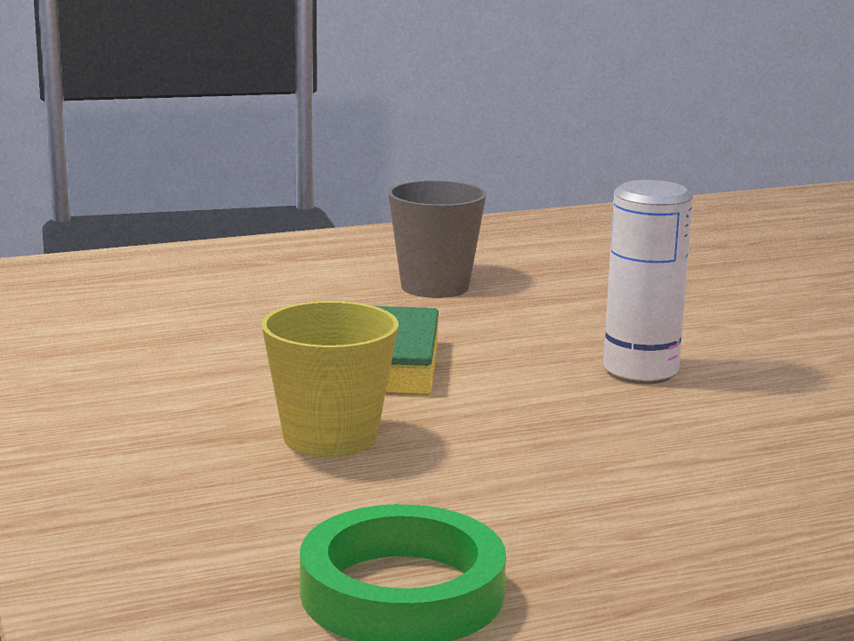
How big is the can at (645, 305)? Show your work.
Actual size ≈ 14.0 cm
Opposite edges: (640, 383), (654, 180)
Size in pixels = √((654 − 640)² + (383 − 180)²) = 203 px
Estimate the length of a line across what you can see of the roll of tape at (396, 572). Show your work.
Actual size ≈ 10.1 cm
Opposite edges: (300, 572), (504, 572)
Size in pixels = 504 − 300 = 204 px
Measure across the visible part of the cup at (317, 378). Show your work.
Actual size ≈ 7.0 cm
Opposite edges: (272, 378), (387, 378)
Size in pixels = 387 − 272 = 115 px
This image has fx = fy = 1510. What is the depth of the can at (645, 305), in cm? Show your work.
Depth = focal length × actual size ÷ size in pixels = 1510 × 14.0 ÷ 203 = 104.1 cm
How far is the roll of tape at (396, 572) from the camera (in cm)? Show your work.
Depth = focal length × actual size ÷ size in pixels = 1510 × 10.1 ÷ 204 = 74.8 cm
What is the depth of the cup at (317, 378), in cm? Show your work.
Depth = focal length × actual size ÷ size in pixels = 1510 × 7.0 ÷ 115 = 91.9 cm
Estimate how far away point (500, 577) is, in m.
0.748
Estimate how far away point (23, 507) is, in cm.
85.4
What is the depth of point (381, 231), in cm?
139.3
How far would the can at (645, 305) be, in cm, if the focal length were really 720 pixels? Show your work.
Depth = focal length × actual size ÷ size in pixels = 720 × 14.0 ÷ 203 = 49.7 cm
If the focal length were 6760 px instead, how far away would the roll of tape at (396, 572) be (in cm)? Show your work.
Depth = focal length × actual size ÷ size in pixels = 6760 × 10.1 ÷ 204 = 334.7 cm
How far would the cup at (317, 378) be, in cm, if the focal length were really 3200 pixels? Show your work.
Depth = focal length × actual size ÷ size in pixels = 3200 × 7.0 ÷ 115 = 194.8 cm
